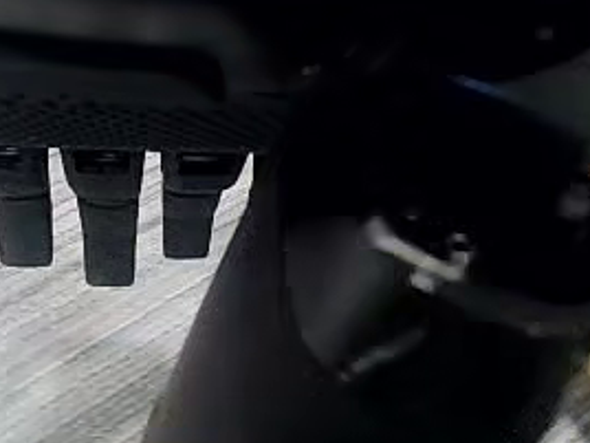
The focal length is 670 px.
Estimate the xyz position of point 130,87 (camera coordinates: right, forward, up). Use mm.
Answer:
(-16, 63, 13)

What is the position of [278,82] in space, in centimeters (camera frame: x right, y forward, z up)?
(-0.2, 6.4, 1.3)

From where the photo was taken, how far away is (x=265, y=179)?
71 millimetres

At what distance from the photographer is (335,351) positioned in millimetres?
61

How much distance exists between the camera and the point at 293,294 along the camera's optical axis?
2.46 inches

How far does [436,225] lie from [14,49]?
0.131ft

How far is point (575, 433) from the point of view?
0.659m

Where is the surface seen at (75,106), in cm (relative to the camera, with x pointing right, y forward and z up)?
(-2.3, 6.7, 1.2)

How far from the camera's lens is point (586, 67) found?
0.229ft

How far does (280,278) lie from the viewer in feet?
0.209

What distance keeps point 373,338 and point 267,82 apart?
0.026 metres

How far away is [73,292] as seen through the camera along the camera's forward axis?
0.553m

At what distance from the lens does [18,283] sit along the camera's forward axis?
542 mm

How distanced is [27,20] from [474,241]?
4.2 cm

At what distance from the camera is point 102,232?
141mm
